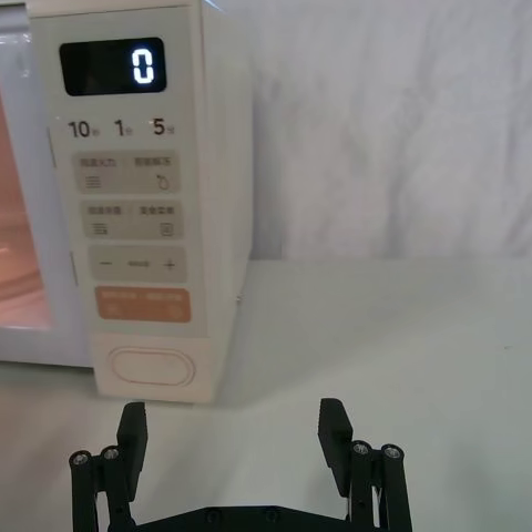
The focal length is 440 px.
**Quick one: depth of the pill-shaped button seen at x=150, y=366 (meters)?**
0.280 m.

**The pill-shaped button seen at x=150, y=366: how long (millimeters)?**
57 mm.

